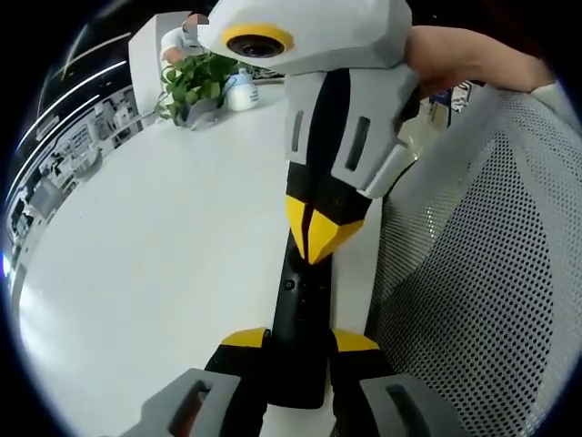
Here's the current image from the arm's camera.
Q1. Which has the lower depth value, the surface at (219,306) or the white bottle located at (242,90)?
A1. The surface at (219,306)

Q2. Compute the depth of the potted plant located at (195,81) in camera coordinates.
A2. 37.2 centimeters

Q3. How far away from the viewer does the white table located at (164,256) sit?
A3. 15.7 centimeters

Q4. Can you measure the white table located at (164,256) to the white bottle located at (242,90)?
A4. 51.3 centimeters

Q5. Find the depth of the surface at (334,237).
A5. 10.7 centimeters

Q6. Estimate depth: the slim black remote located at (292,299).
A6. 11.6 centimeters

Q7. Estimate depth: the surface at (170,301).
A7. 13.0 centimeters

